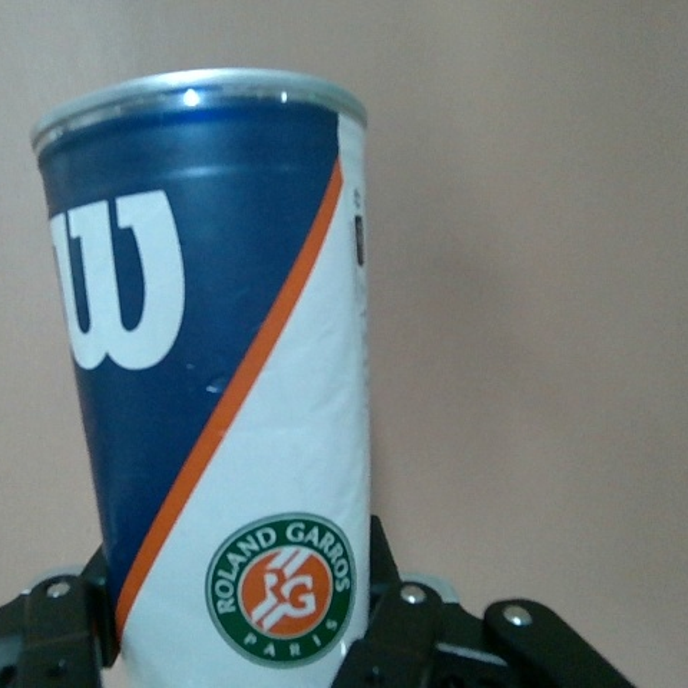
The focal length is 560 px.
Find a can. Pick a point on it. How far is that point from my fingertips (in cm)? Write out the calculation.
Where the fingertips would meet: pixel (250, 560), depth ≈ 16.4 cm
Can: pixel (205, 187), depth ≈ 9.4 cm
Ahead = object depth - fingertip depth = 9.4 - 16.4 = -7.0 cm
Right of the fingertips ≈ -0.3 cm
Down from the fingertips ≈ -9.0 cm
Straight-line distance = √(ahead² + right² + down²) = √((-7.0)² + (-0.3)² + (-9.0)²) = 11.4 cm
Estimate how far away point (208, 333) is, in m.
0.098
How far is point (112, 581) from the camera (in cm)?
11.6
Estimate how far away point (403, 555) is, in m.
0.318
